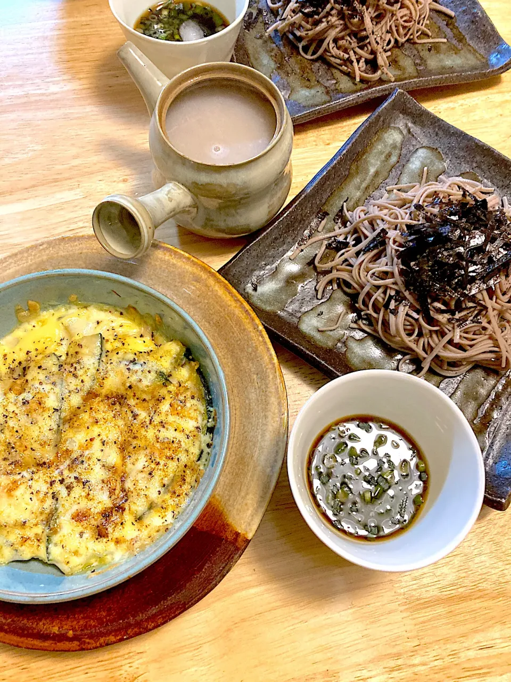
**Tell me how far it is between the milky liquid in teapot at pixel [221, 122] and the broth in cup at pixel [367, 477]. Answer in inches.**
8.5 inches

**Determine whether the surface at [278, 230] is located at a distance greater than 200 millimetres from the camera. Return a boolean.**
True

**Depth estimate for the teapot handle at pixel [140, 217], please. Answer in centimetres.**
37.4 centimetres

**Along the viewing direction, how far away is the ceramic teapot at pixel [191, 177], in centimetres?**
40.9 centimetres

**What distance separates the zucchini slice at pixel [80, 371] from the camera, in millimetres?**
386 millimetres

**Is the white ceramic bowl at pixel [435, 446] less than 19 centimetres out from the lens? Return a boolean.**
False

